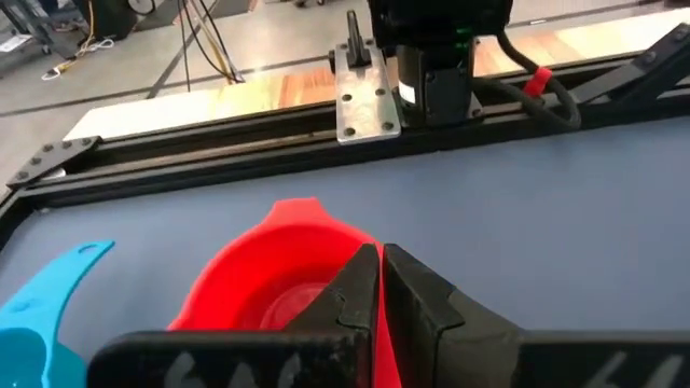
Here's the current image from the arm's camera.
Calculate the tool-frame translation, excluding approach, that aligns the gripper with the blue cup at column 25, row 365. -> 17.9 centimeters left, then 9.0 centimeters down
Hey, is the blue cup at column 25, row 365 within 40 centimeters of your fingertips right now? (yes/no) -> yes
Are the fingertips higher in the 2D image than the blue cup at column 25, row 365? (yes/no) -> yes
